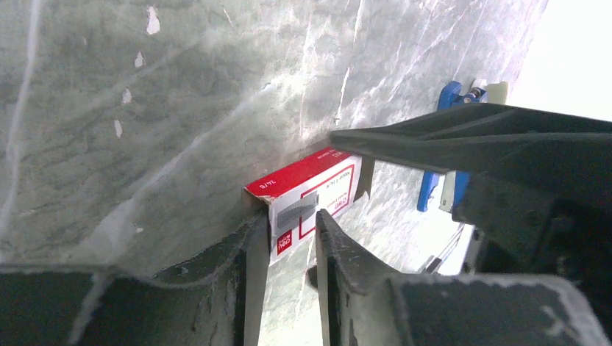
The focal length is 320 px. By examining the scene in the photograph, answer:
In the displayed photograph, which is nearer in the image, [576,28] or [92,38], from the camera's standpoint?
[92,38]

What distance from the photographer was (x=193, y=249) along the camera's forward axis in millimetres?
126

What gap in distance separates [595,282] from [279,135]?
0.13 m

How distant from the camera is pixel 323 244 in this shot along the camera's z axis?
3.78 inches

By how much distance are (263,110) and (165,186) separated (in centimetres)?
4.8

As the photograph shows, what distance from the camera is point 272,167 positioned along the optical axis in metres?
0.15

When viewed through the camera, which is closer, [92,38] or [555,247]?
[92,38]

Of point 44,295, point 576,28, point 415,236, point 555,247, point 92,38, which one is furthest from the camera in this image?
point 576,28

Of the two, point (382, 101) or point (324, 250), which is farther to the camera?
point (382, 101)

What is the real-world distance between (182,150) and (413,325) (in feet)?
0.31

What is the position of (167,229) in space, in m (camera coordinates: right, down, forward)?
(-0.050, 0.020, 0.113)

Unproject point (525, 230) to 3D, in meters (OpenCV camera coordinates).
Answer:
(0.092, 0.024, 0.131)

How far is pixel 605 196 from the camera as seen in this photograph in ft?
0.29

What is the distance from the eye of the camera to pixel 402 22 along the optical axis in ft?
0.62

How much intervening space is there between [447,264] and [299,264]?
70.7 cm

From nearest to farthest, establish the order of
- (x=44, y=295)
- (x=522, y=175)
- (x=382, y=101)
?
(x=44, y=295)
(x=522, y=175)
(x=382, y=101)

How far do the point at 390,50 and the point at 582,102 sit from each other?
62.4cm

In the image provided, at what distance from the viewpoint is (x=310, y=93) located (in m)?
0.15

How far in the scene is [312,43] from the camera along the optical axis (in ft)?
0.45

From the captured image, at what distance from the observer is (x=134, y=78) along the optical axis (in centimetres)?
8.7

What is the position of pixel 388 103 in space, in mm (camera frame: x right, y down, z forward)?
(56, -47, 215)

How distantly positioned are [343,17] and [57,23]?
0.11 meters

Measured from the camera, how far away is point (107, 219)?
0.10 metres
